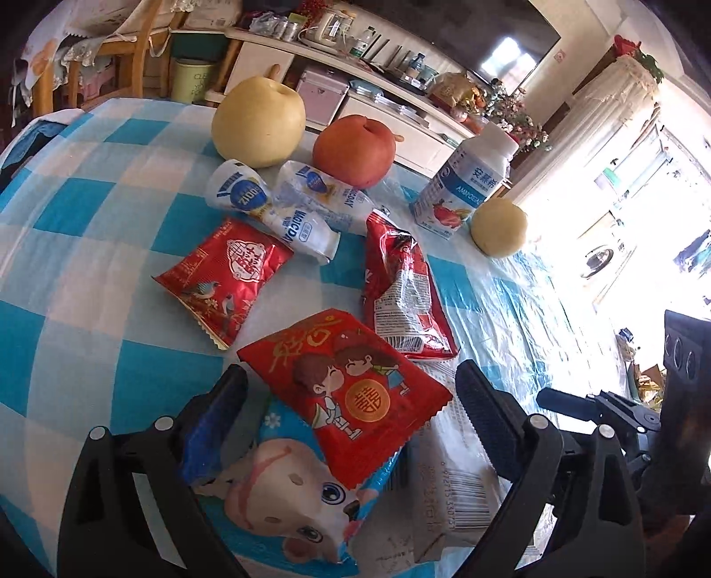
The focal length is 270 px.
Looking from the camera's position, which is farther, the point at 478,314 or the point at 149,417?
the point at 478,314

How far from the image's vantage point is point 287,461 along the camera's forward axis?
80mm

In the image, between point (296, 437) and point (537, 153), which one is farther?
point (537, 153)

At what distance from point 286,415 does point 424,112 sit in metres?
1.480

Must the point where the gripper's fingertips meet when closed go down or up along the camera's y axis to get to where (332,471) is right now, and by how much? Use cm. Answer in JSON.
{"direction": "down", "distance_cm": 2.8}

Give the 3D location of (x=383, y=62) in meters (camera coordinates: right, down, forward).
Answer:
(0.178, -1.245, 1.103)

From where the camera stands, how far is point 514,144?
20.2 centimetres

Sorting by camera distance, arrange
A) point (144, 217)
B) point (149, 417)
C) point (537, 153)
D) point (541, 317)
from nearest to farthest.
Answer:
point (149, 417), point (144, 217), point (541, 317), point (537, 153)

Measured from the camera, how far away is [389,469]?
9.3cm

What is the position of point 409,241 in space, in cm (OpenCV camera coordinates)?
(4.1, -3.5, 19.0)

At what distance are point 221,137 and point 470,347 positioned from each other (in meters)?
0.265

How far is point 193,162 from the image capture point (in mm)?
183

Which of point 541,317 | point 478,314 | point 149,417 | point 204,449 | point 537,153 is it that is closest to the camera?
point 204,449

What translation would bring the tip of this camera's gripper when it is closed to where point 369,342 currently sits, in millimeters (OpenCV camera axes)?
(7, -15, -26)

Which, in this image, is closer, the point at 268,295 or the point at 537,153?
the point at 268,295

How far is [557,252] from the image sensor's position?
5.619ft

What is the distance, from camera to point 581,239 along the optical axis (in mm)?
1572

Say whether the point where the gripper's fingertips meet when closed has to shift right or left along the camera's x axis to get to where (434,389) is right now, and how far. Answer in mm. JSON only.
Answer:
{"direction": "right", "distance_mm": 30}

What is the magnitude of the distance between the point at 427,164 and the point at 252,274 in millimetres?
1478

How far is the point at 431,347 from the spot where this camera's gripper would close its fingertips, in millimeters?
53

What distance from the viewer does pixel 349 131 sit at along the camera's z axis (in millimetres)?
209

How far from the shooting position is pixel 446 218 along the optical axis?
268mm

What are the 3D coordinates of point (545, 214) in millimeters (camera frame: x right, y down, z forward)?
(1365, -528, 1508)

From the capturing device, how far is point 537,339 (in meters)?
0.285

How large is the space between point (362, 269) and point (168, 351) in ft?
0.466

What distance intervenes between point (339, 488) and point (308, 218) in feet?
0.464

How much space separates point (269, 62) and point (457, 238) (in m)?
1.162
